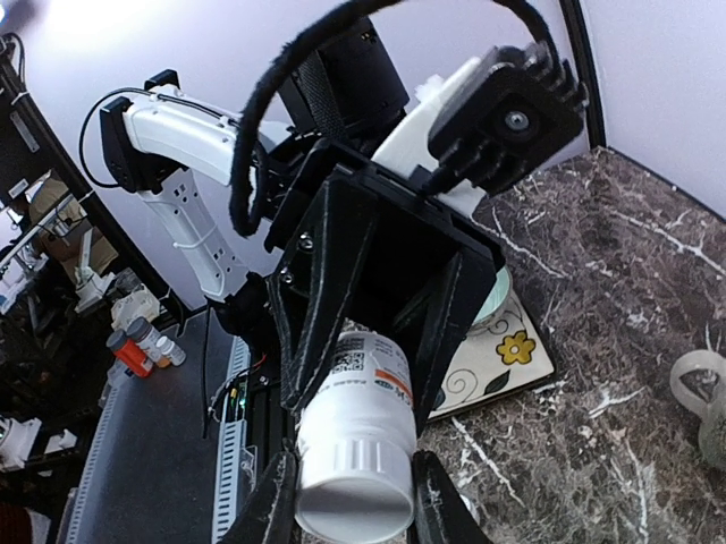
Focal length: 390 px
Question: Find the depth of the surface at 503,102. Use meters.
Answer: Around 0.104 meters

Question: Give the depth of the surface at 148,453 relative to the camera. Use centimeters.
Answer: Around 55.3 centimeters

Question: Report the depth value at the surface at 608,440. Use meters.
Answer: Around 0.306 meters

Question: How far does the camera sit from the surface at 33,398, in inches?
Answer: Around 86.9 inches

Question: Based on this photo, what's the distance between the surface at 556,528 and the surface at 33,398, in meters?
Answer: Around 3.379 meters

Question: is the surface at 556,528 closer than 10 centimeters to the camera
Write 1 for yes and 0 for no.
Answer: 0

